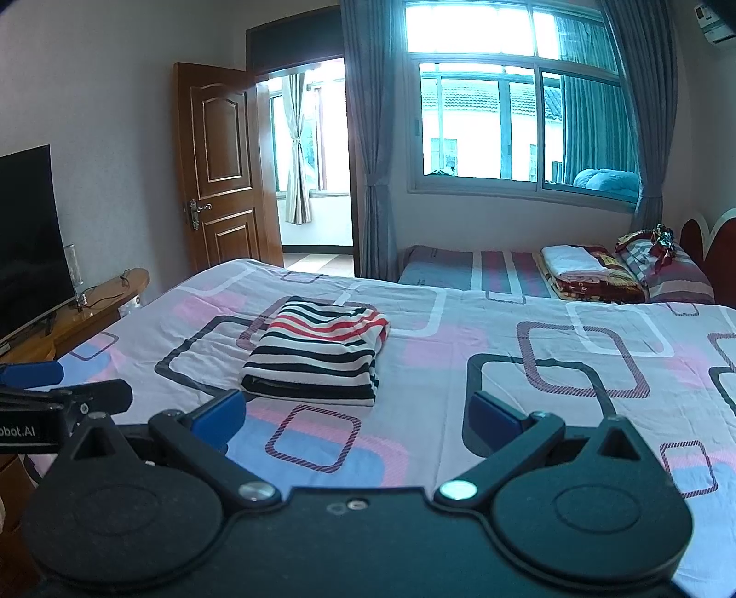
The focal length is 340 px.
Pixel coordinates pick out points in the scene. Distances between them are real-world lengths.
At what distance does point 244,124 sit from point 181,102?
1.858 feet

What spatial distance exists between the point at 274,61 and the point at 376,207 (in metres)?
1.371

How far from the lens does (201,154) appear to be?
1.773 meters

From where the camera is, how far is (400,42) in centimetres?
167.5

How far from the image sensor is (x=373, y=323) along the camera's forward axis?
0.653 meters

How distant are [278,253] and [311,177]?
1.624 metres

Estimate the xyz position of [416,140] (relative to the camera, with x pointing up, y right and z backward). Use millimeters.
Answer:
(1078, 350, -1952)

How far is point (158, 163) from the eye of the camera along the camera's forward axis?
1.593 m

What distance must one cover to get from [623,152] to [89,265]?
165.84 inches

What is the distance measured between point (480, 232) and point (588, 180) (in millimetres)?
1112

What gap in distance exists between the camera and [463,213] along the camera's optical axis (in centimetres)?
203.2

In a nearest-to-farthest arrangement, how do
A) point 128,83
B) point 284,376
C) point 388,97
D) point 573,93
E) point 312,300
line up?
point 284,376, point 312,300, point 128,83, point 388,97, point 573,93

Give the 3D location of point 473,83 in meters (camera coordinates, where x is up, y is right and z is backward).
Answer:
(1.514, 0.741, -1.811)

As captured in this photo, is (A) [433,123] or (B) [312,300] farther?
(A) [433,123]

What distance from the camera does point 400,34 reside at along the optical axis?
165.3 centimetres

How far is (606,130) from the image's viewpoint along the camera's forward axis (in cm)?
233.2

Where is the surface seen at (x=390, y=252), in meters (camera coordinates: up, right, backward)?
(0.370, 0.182, -2.144)

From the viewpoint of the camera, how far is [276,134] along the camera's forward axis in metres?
3.655

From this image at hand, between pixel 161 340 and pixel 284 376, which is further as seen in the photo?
pixel 161 340

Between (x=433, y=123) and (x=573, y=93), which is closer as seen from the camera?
(x=433, y=123)

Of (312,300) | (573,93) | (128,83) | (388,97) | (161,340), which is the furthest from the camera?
(573,93)

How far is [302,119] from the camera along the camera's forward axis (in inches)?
134.92

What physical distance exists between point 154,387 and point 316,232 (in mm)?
3514
